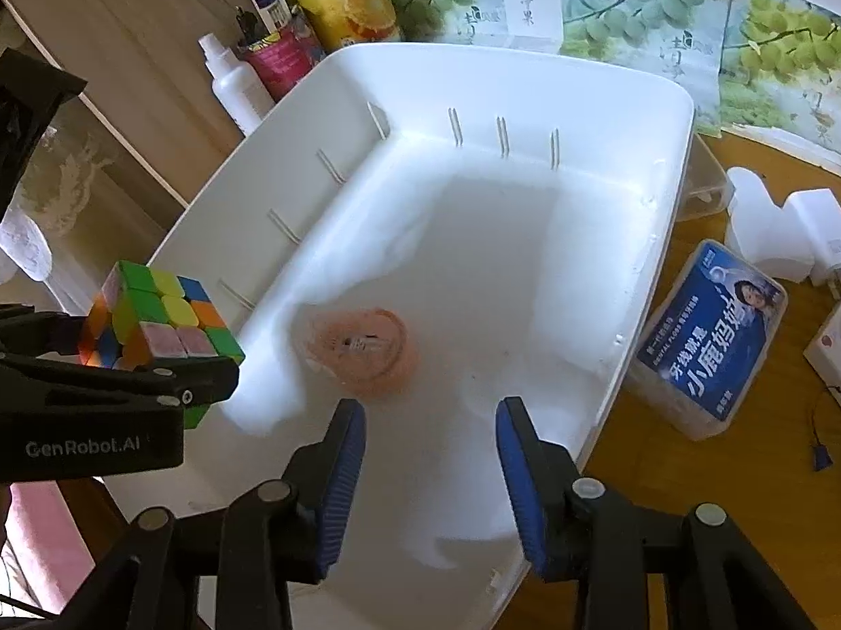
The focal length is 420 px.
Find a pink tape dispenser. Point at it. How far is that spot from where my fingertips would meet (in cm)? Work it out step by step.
Where the fingertips would meet: at (435, 417), depth ≈ 12.9 cm
Pink tape dispenser: at (364, 349), depth ≈ 22.1 cm
Forward = object depth − fingertip depth = 22.1 − 12.9 = 9.2 cm
Right of the fingertips ≈ -3.7 cm
Down from the fingertips ≈ -1.1 cm
Total distance = √(forward² + right² + down²) = √(9.2² + (-3.7)² + (-1.1)²) = 10.0 cm
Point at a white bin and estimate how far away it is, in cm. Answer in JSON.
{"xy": [606, 275], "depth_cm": 21.9}
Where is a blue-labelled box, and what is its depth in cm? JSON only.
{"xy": [714, 332], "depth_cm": 15.8}
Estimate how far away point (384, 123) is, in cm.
31.2
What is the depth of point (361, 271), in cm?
26.5
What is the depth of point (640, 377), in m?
0.167
